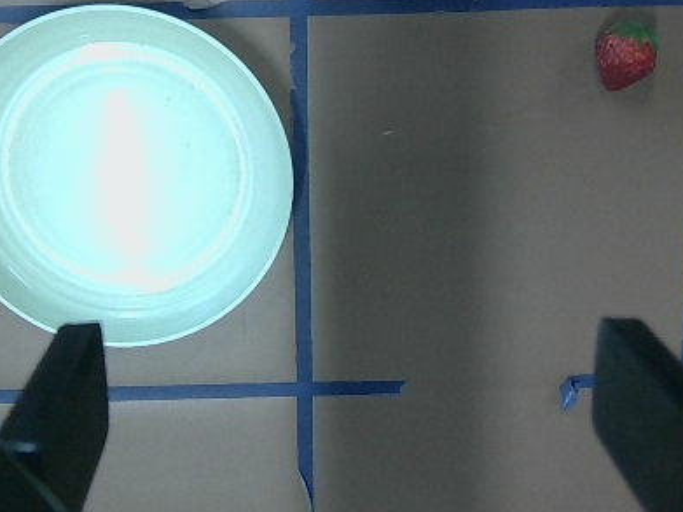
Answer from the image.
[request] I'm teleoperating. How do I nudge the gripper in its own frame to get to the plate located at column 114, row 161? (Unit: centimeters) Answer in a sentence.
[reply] It's 11.9 centimetres to the left, 3.4 centimetres down and 30.6 centimetres forward.
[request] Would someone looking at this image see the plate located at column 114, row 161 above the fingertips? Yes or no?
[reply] Yes.
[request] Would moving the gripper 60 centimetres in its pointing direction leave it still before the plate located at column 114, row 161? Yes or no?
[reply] No
